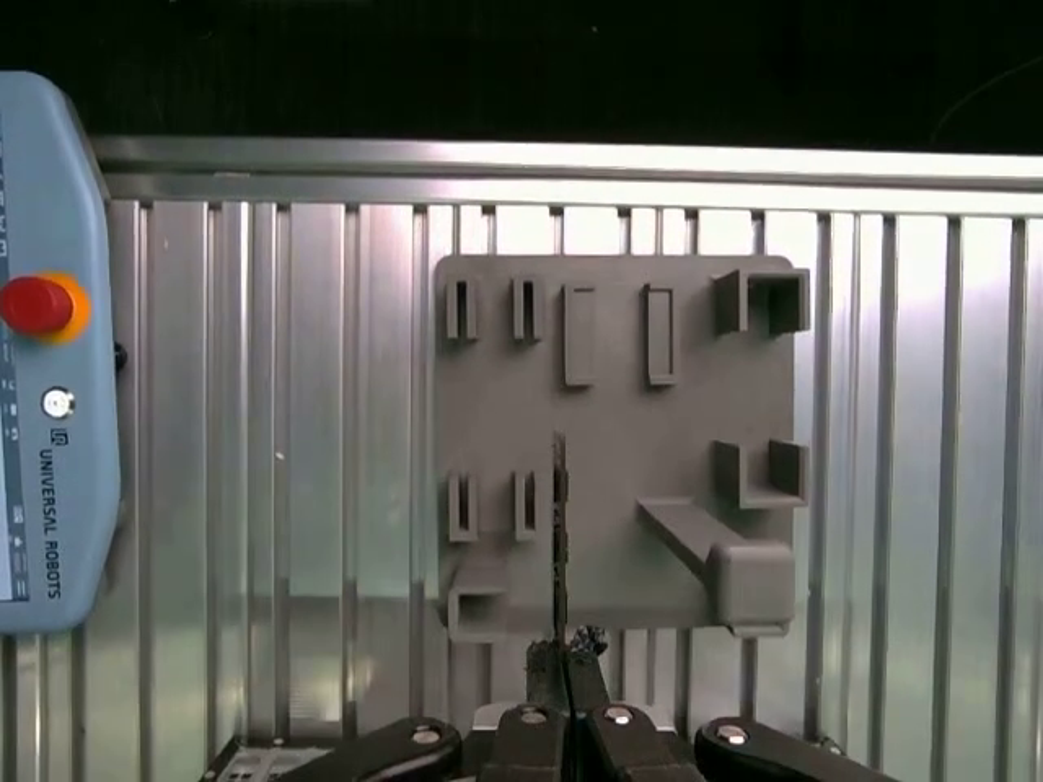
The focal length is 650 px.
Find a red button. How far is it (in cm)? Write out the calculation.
Pixel: (35, 302)
Opposite edges: (36, 277), (36, 334)
Apparent span = 334 - 277 = 57 px
Physical span ~ 2.8 cm
Distance from the camera = focal length * physical span / apparent span = 650 * 2.8 / 57 = 31.9 cm
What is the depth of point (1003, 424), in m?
0.385
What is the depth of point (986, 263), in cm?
38.3
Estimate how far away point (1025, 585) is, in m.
0.388
